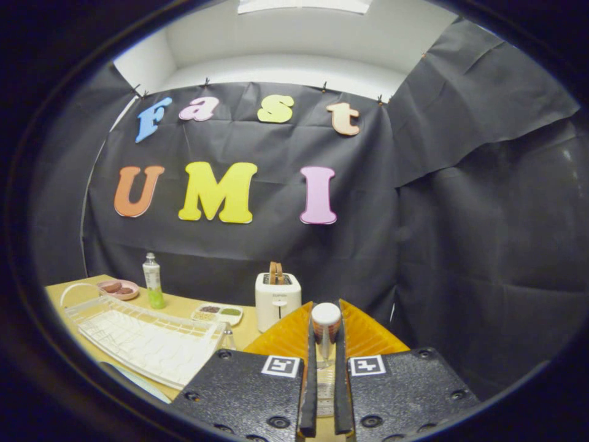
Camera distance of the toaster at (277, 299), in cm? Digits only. 47.2
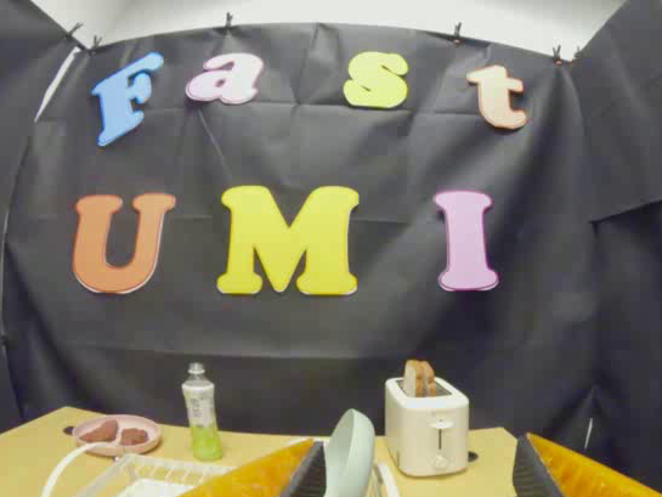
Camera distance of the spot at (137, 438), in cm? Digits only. 67.5
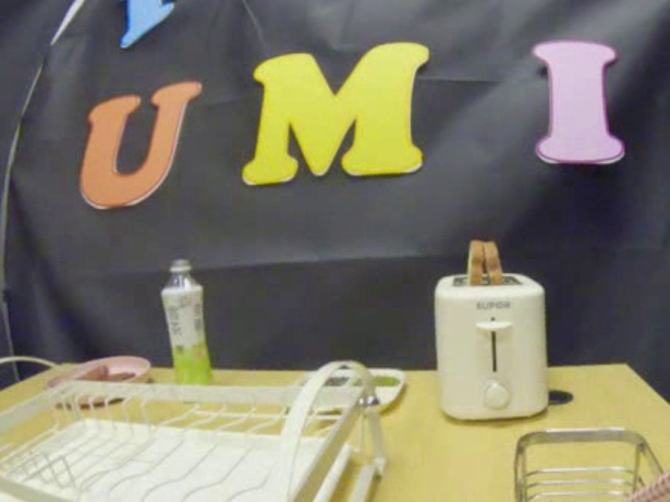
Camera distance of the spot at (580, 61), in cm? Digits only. 79.4
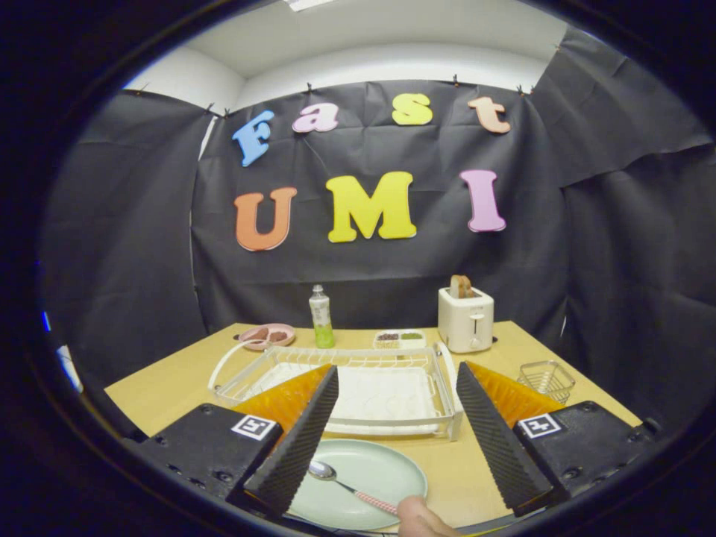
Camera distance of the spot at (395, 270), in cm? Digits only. 91.5
